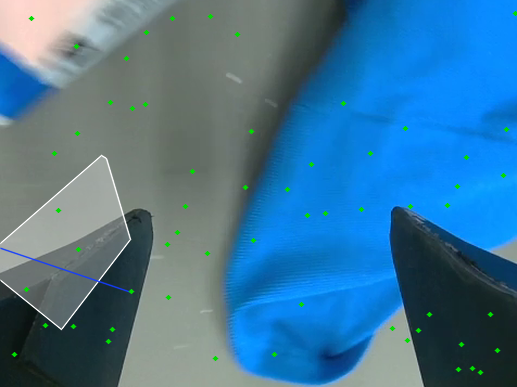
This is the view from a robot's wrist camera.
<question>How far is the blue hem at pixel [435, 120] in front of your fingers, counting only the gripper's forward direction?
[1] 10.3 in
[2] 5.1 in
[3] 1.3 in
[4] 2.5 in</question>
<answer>[4] 2.5 in</answer>
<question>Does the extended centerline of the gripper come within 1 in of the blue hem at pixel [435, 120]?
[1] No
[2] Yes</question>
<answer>[1] No</answer>
